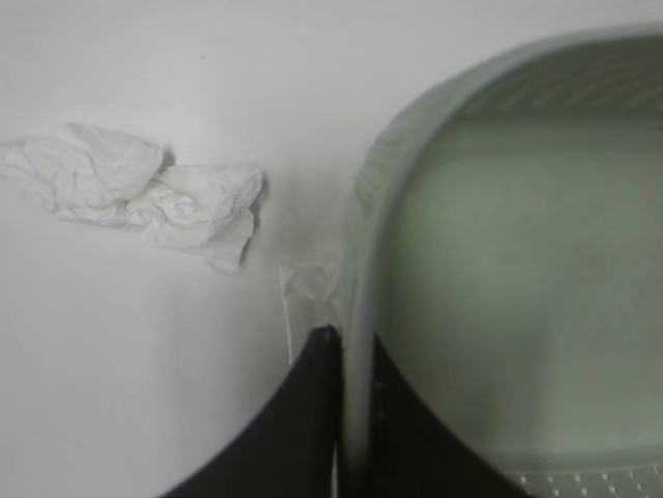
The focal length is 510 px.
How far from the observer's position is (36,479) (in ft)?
0.687

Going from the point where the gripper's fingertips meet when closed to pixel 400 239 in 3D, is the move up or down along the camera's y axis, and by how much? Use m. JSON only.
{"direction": "up", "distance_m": 0.033}

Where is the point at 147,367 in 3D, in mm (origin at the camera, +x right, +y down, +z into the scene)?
(-77, 57, 215)

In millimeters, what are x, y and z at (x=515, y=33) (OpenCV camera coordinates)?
(85, -91, 237)

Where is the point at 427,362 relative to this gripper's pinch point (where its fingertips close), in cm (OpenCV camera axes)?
(2.9, 0.7, 4.8)

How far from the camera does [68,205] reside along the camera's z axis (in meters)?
0.198

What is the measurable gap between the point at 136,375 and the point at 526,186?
17.0 cm

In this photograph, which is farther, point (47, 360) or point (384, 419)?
point (47, 360)

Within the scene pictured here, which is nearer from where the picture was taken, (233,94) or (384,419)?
(384,419)

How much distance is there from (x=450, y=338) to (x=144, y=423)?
13.5 cm

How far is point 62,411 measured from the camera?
0.688 feet

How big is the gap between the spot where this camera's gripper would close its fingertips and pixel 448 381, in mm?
64

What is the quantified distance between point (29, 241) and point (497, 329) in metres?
0.180

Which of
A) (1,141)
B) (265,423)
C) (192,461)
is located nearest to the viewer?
(265,423)

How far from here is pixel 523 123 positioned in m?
0.160

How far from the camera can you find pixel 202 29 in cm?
21.2

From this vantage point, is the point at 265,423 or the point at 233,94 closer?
the point at 265,423

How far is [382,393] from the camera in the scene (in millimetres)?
88

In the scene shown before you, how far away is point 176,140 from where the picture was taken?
0.213 meters

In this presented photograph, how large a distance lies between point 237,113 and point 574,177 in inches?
5.22

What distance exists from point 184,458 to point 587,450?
0.160 m

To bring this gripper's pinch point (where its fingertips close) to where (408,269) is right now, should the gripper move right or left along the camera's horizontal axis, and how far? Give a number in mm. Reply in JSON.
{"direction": "right", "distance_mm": 22}

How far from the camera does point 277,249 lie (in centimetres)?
22.3

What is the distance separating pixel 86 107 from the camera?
20.5cm

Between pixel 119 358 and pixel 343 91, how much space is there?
0.484 ft

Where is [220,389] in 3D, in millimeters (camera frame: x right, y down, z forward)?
(-48, 68, 222)

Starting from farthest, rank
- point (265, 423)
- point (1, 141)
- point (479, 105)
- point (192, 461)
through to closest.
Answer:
1. point (192, 461)
2. point (1, 141)
3. point (479, 105)
4. point (265, 423)
